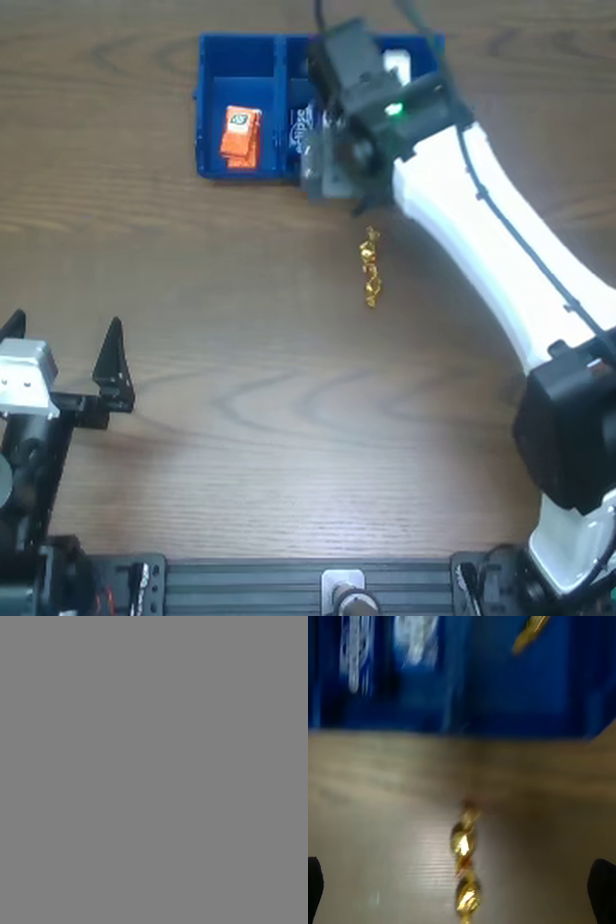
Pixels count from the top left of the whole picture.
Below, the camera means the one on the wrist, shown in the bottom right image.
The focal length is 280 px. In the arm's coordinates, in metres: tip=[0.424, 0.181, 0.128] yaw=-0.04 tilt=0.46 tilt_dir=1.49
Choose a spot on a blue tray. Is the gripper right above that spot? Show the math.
Blue tray: pixel (528, 714)
Where the gripper would land: (456, 801)
Offset right in the image ≈ 0.058 m
Offset up in the image ≈ 0.075 m
Image right, in the arm's axes = (cos(yaw), sin(yaw)) = (cos(-0.04), sin(-0.04)) = (0.999, -0.040)
Image up, in the arm's axes = (-sin(yaw), cos(yaw)) = (0.040, 0.999)
Move = offset right × image right + offset up × image up = 0.058 × (0.999, -0.040) + 0.075 × (0.040, 0.999) = (0.061, 0.073) m
New position = tip + move = (0.424, 0.181) + (0.061, 0.073) = (0.485, 0.254) m
Distance to move = √(0.061² + 0.073²) = 0.095 m
Lined up (within 0.02 m)? 0.095 ≥ 0.02, so no
